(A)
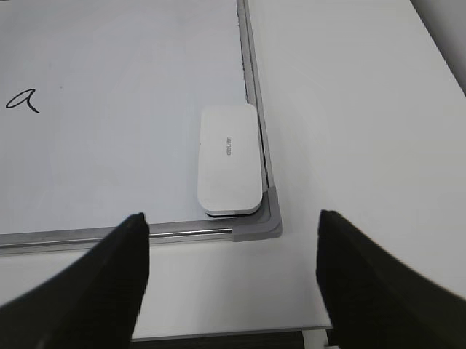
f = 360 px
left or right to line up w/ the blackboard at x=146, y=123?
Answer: left
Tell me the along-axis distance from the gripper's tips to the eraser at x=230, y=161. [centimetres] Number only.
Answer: 21.6
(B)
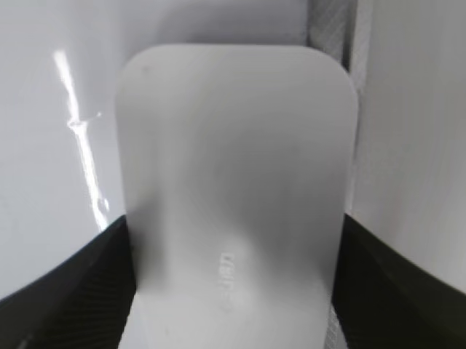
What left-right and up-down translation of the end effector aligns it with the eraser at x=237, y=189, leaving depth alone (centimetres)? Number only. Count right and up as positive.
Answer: (+0.2, +2.4)
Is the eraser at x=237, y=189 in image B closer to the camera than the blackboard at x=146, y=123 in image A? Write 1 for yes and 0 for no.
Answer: 1
